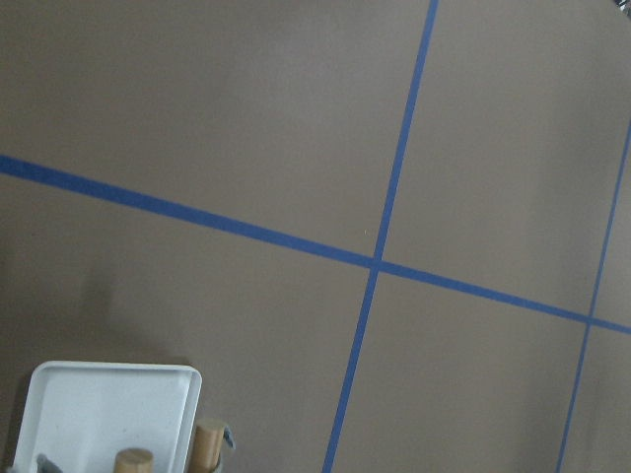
> Which of the two, pixel (105, 170) or pixel (627, 423), is further from the camera? Tell me briefly.
Pixel (627, 423) sits farther back.
> Please determine how far apart pixel (427, 163) and pixel (32, 198) are. [mm] Tell me briefly.
They're about 329 mm apart.
> What's the z-distance of pixel (106, 323) from the camera (mm)? Tell me briefly.
Somewhere near 299 mm.
> Compute the depth of pixel (101, 21) in camera coordinates. [mm] Tell me briefly.
It's about 283 mm away.
> Distance from camera: which is greater, pixel (137, 122) or pixel (427, 163)? Tell me briefly.
Looks like pixel (427, 163).
> Find the depth of pixel (32, 198). [mm] Tell me briefly.
About 272 mm.
> Next, the distance between pixel (105, 170) and pixel (627, 423). [mm] Tell me briefly.
roughly 823 mm
> If you measured straight from pixel (106, 323) to pixel (101, 21) with a ruler, what would you get (mm)? Tell me briefly.
Estimated: 191 mm.
